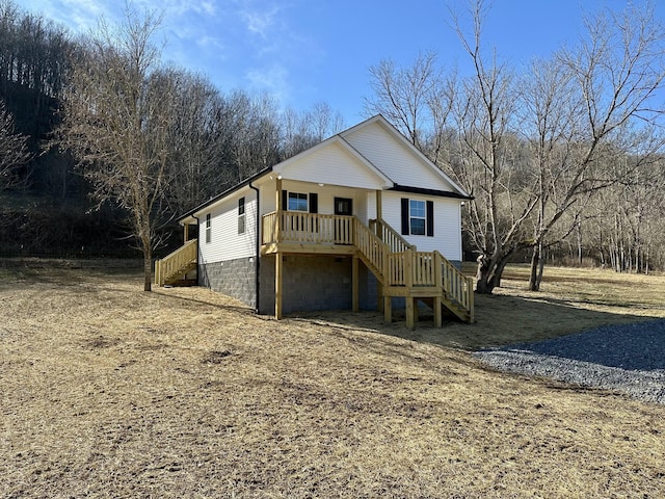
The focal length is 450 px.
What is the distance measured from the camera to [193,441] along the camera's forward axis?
486 cm

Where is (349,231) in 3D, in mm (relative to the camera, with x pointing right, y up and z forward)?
(518, 549, 13453)

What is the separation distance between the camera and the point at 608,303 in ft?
58.0

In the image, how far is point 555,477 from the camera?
4.15 m

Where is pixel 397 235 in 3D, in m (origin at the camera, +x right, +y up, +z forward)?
(1.98, 0.43, 13.58)

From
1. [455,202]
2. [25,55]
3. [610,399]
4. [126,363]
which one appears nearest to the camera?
[610,399]

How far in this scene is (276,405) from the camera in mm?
6082

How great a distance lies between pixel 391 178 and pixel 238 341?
9.32m

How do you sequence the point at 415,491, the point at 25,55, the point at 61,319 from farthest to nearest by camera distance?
1. the point at 25,55
2. the point at 61,319
3. the point at 415,491

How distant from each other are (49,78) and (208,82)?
14.8 m

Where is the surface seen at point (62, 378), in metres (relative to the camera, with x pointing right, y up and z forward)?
(-4.31, -2.07, 7.12)

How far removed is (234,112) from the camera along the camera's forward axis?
40812mm

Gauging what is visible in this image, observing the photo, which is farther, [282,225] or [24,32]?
[24,32]

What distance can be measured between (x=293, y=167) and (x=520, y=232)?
43.8 ft

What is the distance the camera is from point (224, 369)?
7816 millimetres

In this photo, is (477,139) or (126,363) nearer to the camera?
(126,363)

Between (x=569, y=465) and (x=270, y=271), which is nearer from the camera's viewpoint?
(x=569, y=465)

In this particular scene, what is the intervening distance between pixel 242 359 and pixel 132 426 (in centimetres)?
337

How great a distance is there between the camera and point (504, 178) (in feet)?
75.6

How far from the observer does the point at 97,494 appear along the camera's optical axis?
3.73 meters

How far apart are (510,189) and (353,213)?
12008 millimetres

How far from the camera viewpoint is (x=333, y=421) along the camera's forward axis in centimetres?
553

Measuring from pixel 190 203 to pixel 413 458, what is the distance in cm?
2996
